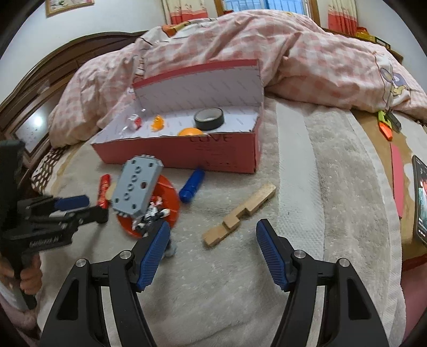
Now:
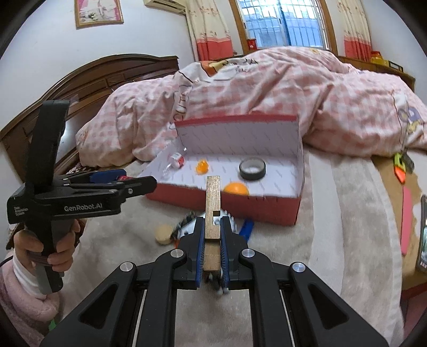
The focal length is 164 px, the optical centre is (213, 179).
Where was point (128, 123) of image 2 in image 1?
[91, 95]
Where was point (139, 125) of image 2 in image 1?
[101, 95]
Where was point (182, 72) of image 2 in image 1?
[143, 37]
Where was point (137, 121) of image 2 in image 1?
[99, 91]
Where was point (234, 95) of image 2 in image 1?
[192, 49]
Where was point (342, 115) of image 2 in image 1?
[311, 61]
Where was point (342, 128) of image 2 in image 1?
[312, 73]
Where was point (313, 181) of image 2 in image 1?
[280, 127]
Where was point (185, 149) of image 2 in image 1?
[143, 110]
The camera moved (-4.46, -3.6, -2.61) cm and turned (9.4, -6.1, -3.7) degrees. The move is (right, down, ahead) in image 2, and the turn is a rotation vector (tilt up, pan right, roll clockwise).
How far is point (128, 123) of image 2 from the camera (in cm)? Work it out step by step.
Same point in image 1: (91, 95)
Lens distortion: too large to triangulate
Estimated depth ≈ 42.8 cm
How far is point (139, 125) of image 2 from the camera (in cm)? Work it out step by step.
Same point in image 1: (101, 95)
Lens distortion: too large to triangulate
Estimated depth ≈ 41.0 cm
